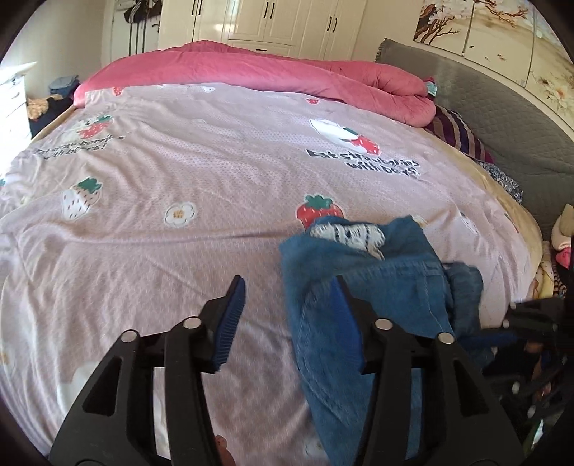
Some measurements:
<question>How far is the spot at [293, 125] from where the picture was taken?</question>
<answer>around 15.9 in</answer>
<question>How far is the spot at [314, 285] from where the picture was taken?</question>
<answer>around 5.6 in</answer>
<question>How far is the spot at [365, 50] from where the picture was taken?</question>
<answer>around 81.9 in</answer>
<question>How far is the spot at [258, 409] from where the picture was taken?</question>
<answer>around 4.1 in</answer>
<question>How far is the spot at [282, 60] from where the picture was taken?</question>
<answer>around 22.4 in</answer>
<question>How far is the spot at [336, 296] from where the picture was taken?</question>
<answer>around 4.2 in</answer>
